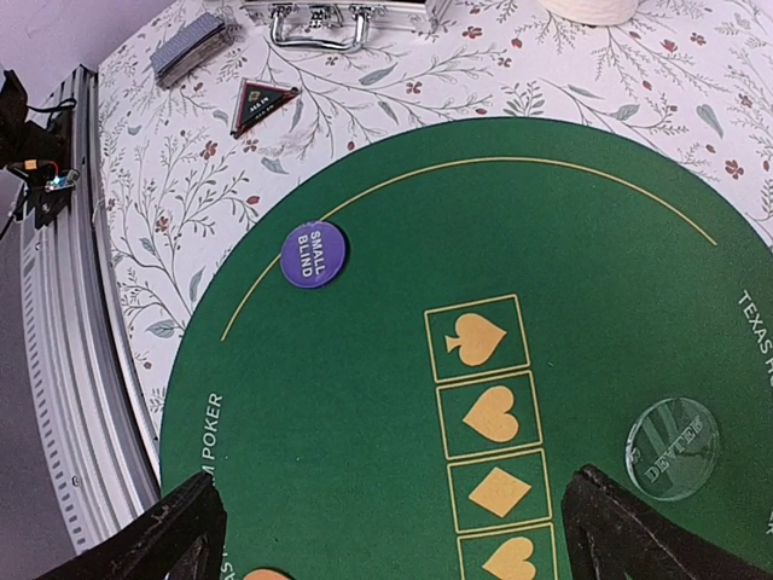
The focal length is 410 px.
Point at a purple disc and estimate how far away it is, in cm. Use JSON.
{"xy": [312, 260], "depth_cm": 26.6}
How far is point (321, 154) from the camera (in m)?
0.294
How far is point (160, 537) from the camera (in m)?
0.064
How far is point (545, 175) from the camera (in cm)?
24.8
